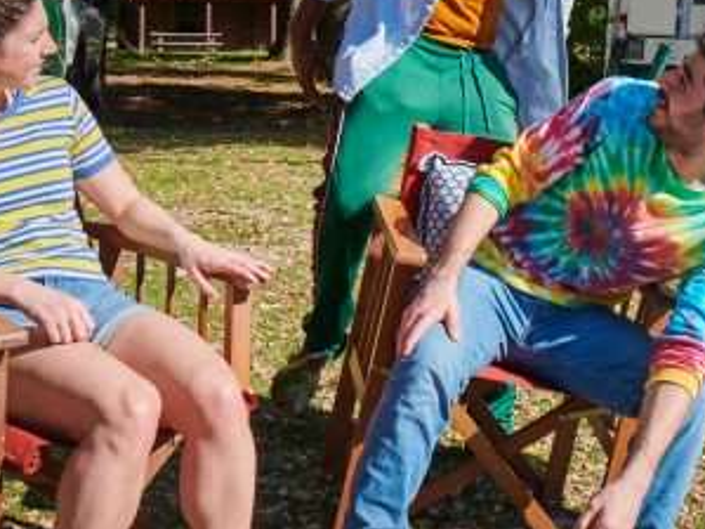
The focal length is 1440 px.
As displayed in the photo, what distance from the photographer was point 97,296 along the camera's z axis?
9.55ft

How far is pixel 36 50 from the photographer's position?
2801 millimetres

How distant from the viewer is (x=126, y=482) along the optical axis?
8.39 feet

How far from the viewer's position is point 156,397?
259 cm

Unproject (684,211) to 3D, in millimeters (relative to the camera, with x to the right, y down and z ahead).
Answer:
(663, -105, 2831)

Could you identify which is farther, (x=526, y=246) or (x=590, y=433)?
(x=590, y=433)

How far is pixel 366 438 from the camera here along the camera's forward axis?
2.86 m

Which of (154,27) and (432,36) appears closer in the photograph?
(432,36)

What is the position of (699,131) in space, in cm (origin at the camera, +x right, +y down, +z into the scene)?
(67, -26, 272)

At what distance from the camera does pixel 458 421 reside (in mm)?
2977

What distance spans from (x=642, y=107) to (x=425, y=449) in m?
0.81

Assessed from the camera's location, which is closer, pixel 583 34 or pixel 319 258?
pixel 319 258

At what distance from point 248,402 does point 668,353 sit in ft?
2.62

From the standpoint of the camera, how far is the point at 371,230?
376 cm

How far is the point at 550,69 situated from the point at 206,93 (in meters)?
11.6

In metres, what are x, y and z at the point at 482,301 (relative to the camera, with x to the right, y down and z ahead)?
(0.27, 0.07, 2.97)

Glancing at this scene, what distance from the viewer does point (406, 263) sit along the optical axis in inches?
118

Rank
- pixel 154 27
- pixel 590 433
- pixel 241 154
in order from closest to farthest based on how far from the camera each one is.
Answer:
pixel 590 433, pixel 241 154, pixel 154 27

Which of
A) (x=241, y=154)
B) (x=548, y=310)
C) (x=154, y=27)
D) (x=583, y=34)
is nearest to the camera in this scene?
(x=548, y=310)

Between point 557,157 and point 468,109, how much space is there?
0.88 m

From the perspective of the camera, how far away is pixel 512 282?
3.02 meters

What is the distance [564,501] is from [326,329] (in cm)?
80

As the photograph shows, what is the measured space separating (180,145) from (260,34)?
987 inches
